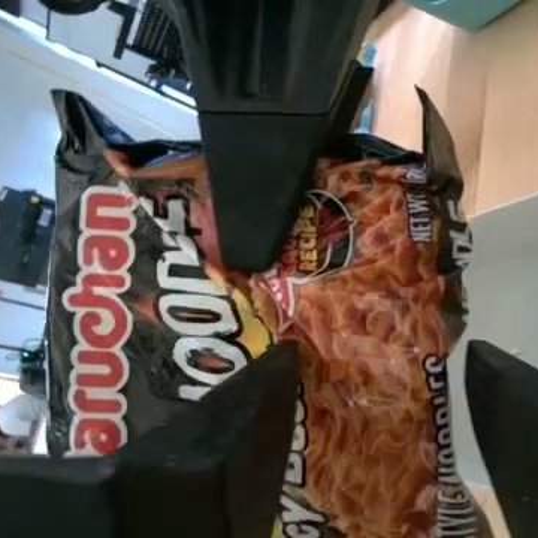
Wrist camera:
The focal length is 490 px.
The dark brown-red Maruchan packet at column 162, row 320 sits 10.9 cm from the camera.
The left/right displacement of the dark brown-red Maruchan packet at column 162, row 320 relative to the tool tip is 4.9 cm to the left.
